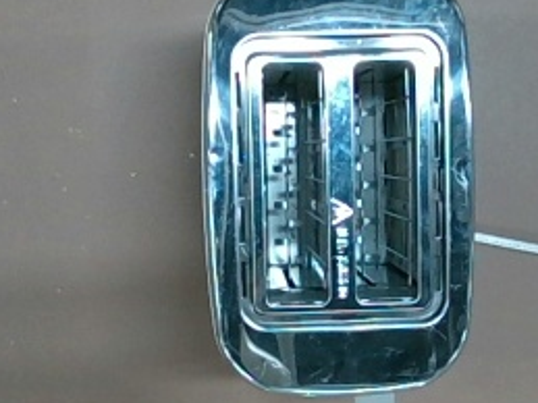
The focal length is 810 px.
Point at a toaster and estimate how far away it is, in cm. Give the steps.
Location: (335, 156)
Edges: (204, 182), (472, 182)
Apparent span = 472 - 204 = 268 px
Physical span ≈ 15.3 cm
Depth = focal length · physical span / apparent span = 810 · 15.3 / 268 = 46.2 cm
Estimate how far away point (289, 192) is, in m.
0.507
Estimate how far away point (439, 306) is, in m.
0.464
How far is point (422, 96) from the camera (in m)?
0.455
